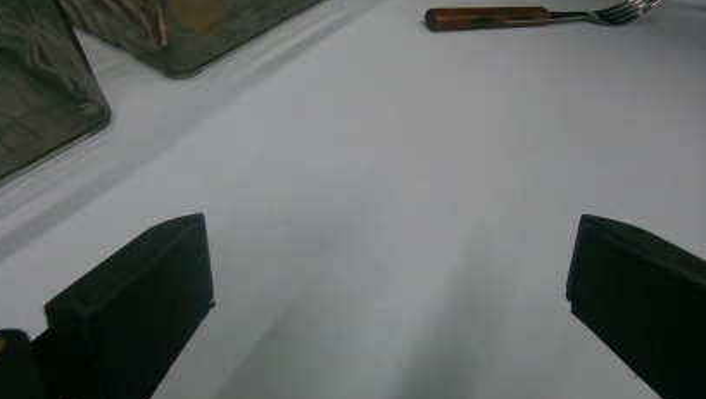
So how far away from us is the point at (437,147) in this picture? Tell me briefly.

18.6 centimeters.

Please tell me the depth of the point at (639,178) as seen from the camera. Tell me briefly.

I'd say 18.9 centimeters.

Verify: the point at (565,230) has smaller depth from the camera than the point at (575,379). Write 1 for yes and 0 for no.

0

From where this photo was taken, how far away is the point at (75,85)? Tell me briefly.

14.8 centimeters or so.

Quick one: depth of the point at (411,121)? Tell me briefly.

Approximately 19.6 centimeters.

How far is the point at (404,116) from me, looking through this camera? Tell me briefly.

Estimated at 19.9 centimeters.

